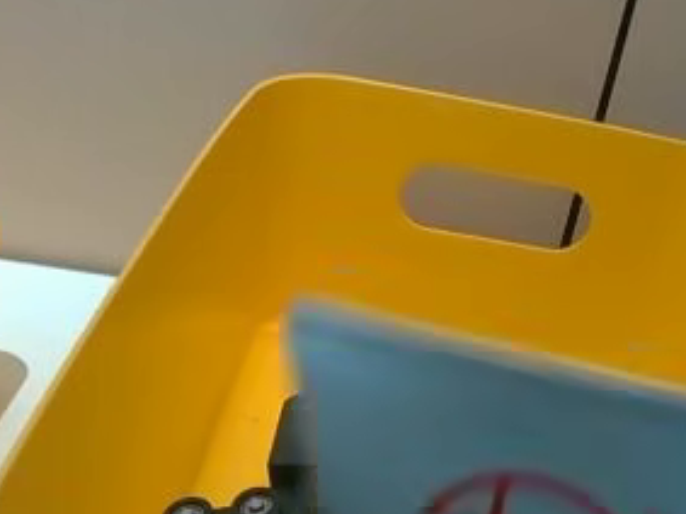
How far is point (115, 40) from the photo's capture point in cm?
40.1

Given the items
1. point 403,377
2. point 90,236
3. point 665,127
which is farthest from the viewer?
point 90,236

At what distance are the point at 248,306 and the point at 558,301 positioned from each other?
0.430ft

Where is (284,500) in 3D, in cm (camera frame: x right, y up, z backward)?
(-0.9, -3.8, -15.3)

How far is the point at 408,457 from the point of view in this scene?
0.139m

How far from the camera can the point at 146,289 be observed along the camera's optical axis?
256mm

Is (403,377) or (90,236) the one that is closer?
(403,377)

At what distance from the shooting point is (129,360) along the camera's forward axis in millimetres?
248

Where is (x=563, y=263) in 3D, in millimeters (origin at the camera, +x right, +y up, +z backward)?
(94, -3, -399)

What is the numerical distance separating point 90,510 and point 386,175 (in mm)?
200

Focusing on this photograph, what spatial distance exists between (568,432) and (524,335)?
294 millimetres

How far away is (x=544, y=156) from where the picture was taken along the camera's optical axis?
380 millimetres

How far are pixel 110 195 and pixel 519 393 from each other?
338 millimetres

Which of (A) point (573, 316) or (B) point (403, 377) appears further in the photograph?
(A) point (573, 316)

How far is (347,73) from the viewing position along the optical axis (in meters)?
0.397

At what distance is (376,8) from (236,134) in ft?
0.293

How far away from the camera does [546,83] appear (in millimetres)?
390

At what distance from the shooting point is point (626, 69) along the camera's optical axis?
383 mm

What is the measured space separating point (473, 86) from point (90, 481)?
23.5 centimetres

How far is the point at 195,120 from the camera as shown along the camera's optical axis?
0.415m

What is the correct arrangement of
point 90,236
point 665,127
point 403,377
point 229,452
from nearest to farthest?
point 403,377, point 229,452, point 665,127, point 90,236

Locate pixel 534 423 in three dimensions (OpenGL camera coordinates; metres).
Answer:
(0.026, -0.023, -0.128)
